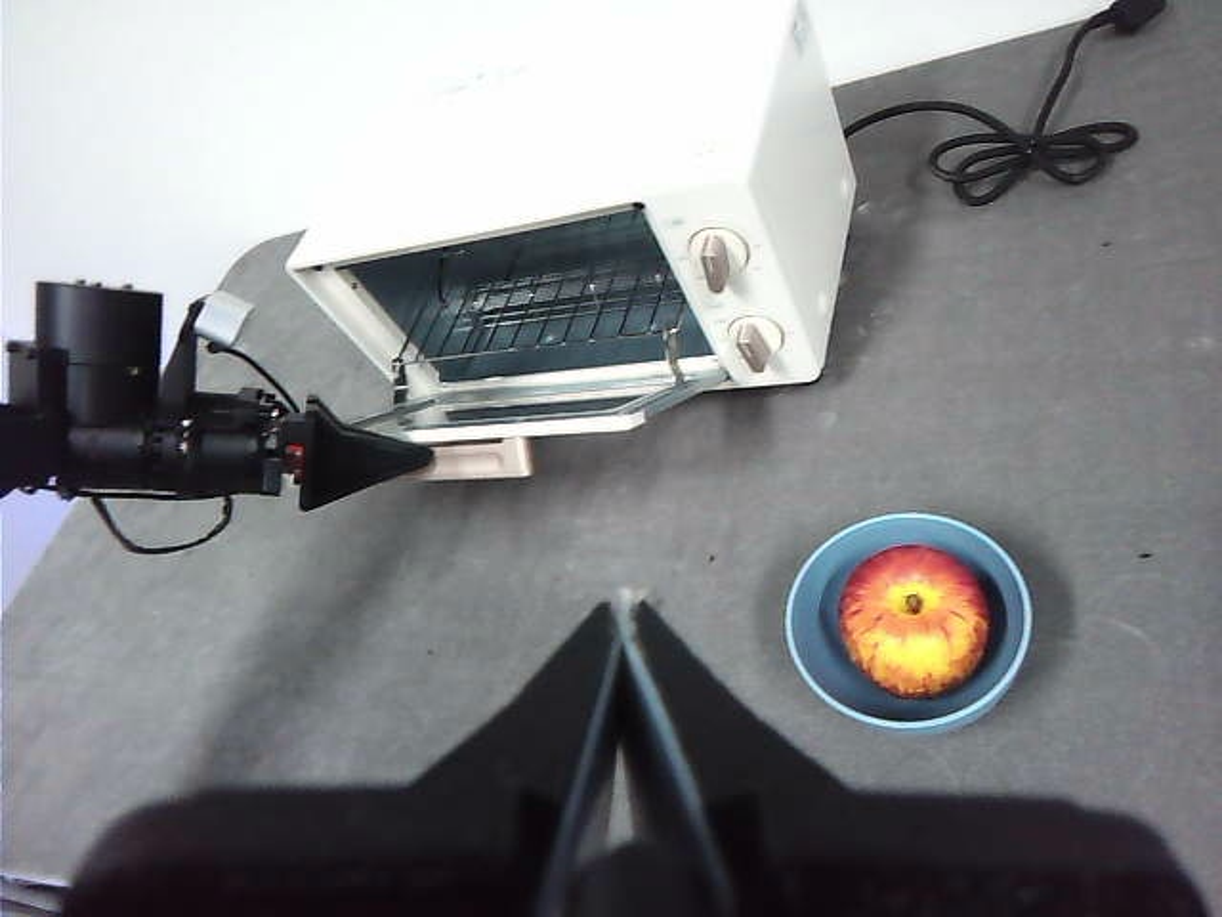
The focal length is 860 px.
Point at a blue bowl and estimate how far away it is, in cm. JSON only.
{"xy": [812, 610], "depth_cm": 48.3}
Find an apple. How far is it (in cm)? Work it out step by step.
Location: (913, 606)
Endpoints: (914, 545), (914, 696)
Apparent size = 696 - 545 = 151 px
Actual size ≈ 7.7 cm
Depth = focal length × actual size / apparent size = 860 × 7.7 / 151 = 43.9 cm
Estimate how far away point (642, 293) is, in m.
0.63
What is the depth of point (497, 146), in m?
0.60
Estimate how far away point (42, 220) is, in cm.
119.5
